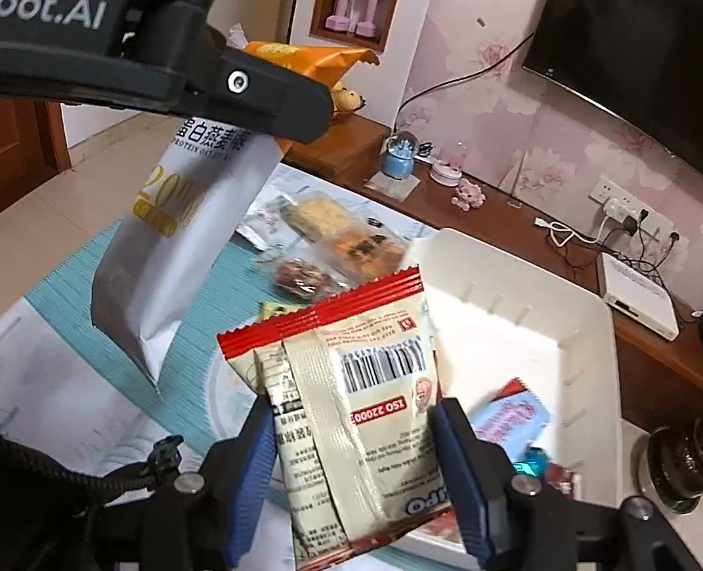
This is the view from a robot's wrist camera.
What's the depth to the white bin near [592, 362]?
Answer: 373 mm
Estimate depth: the light blue packet near [509, 417].
Answer: 324 mm
How far is the white bin near [592, 362] away from the point at [631, 104]?
Answer: 1005 mm
In terms of distance from the camera, does the point at [624, 254] exceed the point at [542, 8]? Yes or no?
Answer: yes
